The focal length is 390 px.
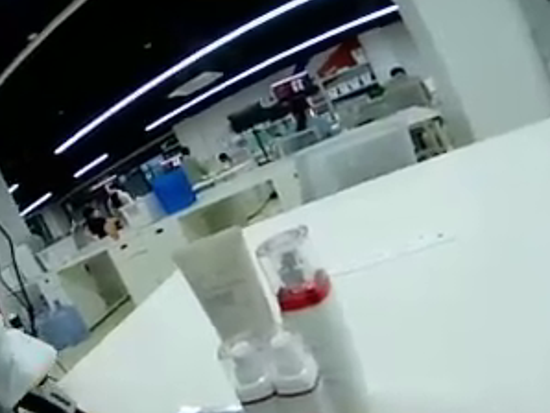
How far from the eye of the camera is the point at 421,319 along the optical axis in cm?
38.5

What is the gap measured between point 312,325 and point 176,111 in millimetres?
5504

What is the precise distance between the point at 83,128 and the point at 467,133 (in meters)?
4.55

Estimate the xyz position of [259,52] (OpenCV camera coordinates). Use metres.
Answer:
(-0.143, -2.274, 5.405)

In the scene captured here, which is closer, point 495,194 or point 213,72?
point 495,194

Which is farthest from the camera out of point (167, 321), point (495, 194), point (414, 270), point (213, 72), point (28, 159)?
point (213, 72)

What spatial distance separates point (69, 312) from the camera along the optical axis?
315.0cm

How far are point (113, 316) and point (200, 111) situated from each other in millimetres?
3210

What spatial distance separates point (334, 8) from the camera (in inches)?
205.98

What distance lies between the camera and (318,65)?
5.54 metres

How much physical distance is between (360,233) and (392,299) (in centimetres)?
29.4

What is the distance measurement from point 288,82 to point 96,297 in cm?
357.9

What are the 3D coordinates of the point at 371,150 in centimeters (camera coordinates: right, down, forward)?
(31.7, -18.6, 122.6)

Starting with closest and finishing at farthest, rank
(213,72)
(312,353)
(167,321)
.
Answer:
(312,353) < (167,321) < (213,72)

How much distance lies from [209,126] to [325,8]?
2.54m

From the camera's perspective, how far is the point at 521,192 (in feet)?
1.87

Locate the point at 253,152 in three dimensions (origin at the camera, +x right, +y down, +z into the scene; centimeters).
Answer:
(-27.7, -75.2, 532.0)

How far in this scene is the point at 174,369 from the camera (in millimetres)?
497

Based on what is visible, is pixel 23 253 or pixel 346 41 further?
pixel 346 41

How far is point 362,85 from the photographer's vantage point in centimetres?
553.1

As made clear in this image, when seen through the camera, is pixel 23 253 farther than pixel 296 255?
Yes

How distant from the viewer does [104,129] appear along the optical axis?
16.589 feet

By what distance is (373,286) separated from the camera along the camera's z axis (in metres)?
0.51
